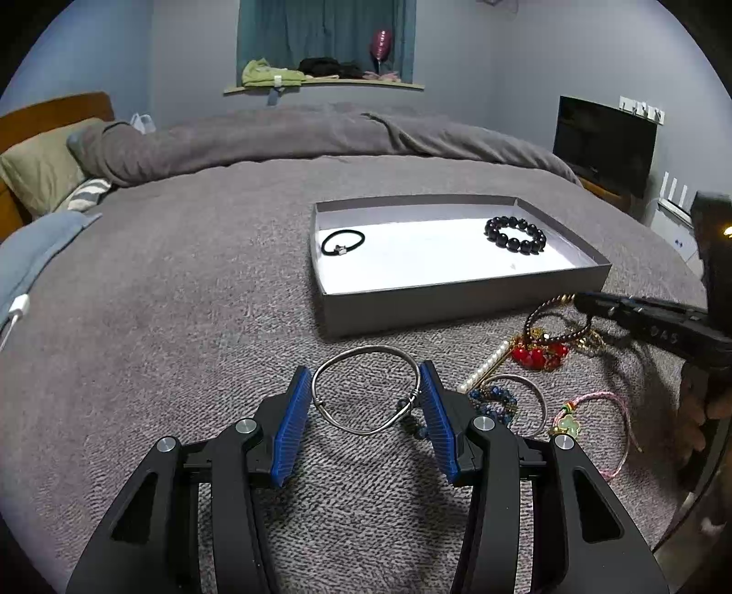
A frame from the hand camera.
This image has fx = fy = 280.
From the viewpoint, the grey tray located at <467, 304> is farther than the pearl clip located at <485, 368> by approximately 3 cm.
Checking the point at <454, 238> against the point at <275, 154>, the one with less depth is the point at <454, 238>.
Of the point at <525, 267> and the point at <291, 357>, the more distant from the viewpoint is the point at <525, 267>.
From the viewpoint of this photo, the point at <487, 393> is 15 cm away.
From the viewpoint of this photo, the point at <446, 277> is 25 cm away.
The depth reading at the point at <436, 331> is 19 cm.
